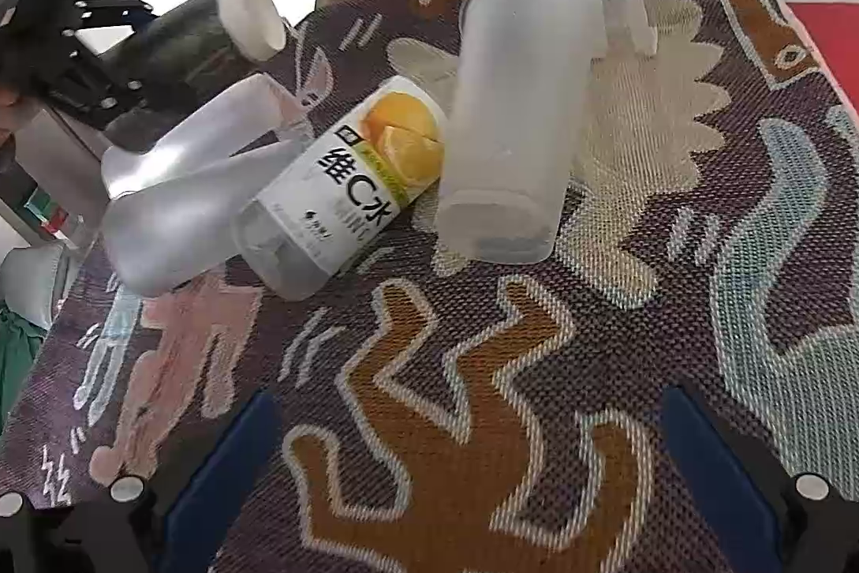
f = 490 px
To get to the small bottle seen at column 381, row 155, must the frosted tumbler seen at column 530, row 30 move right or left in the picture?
left
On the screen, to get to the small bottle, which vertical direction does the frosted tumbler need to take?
down
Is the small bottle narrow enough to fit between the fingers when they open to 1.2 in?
no
